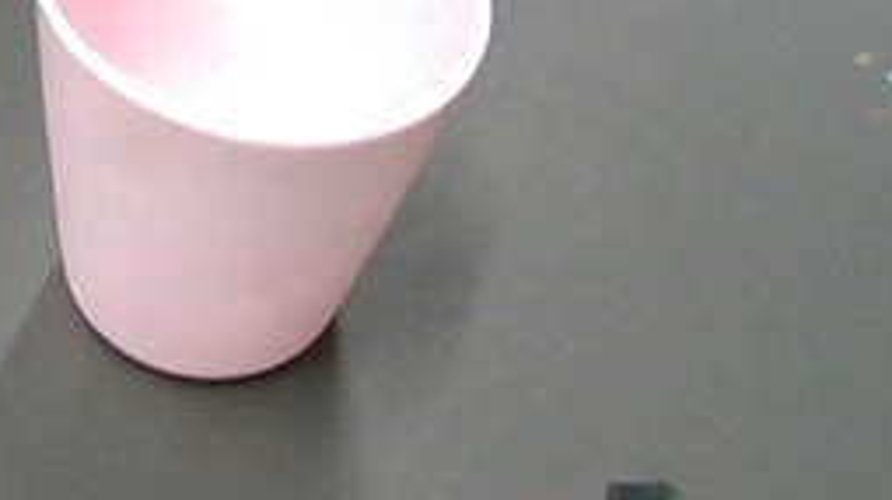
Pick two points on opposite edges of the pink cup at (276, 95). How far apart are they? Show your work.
True size ≈ 6.9 cm
Endpoints: (48, 120), (472, 75)
Apparent size = √((472 - 48)² + (120 - 75)²) = 426 px
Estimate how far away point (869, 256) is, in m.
0.32
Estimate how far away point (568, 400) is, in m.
0.27
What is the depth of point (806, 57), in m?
0.37
